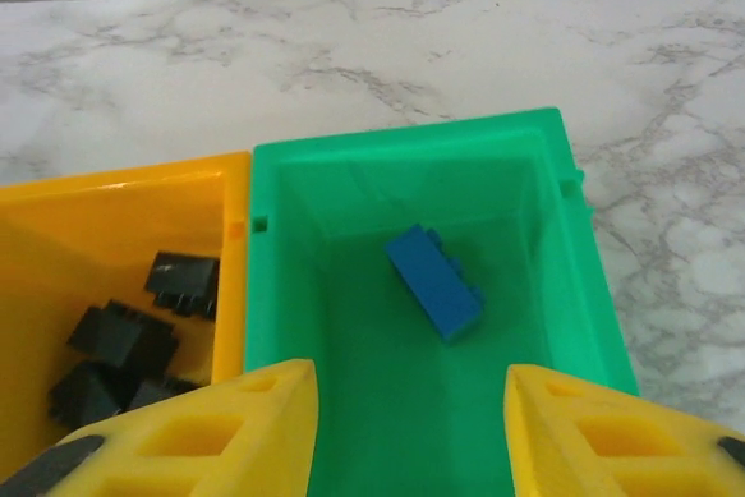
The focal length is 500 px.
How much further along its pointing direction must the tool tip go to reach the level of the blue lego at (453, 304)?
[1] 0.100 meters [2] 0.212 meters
1
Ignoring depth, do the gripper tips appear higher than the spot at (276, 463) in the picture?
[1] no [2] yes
2
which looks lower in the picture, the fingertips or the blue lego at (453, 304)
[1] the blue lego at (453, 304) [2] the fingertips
2
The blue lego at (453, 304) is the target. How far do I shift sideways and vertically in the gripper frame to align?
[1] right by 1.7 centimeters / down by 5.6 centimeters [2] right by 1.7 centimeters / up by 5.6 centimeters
1
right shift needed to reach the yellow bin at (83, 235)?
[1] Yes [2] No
2
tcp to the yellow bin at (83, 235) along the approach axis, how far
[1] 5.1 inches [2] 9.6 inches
1
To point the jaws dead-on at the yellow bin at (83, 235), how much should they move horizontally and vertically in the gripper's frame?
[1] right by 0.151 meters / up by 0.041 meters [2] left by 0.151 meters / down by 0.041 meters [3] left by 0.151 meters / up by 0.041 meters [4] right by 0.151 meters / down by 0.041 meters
2
